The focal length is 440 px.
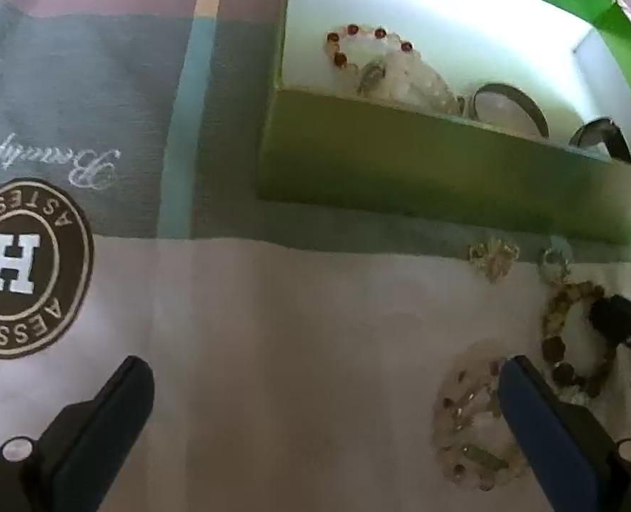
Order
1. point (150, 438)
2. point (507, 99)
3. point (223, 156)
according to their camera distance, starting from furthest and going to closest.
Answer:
point (507, 99) > point (223, 156) > point (150, 438)

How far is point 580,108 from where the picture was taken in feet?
0.936

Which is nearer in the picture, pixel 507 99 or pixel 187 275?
pixel 187 275

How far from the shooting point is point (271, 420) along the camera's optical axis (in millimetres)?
158

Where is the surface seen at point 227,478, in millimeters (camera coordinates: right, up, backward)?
(-32, -82, -145)

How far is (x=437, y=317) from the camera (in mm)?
189

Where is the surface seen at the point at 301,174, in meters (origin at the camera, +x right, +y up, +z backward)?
(-0.006, 0.033, -0.177)

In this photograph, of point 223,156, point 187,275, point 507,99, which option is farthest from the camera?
point 507,99

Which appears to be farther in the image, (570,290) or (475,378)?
(570,290)

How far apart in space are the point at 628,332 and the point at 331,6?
0.269m

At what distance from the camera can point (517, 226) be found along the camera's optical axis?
0.216m

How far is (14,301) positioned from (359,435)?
150 millimetres

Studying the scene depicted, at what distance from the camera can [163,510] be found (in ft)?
0.441

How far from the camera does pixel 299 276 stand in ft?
0.602

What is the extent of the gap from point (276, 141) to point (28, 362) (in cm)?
13.1

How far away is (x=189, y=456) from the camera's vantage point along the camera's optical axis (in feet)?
0.477

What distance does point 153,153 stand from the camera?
0.192 meters

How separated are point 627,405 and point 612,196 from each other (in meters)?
0.119

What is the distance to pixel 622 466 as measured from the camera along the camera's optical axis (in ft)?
0.198

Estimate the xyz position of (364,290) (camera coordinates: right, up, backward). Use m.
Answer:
(0.021, -0.015, -0.187)

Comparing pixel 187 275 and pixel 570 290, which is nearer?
pixel 187 275

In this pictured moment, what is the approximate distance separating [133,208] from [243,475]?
0.118m

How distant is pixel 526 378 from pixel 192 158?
0.165 metres
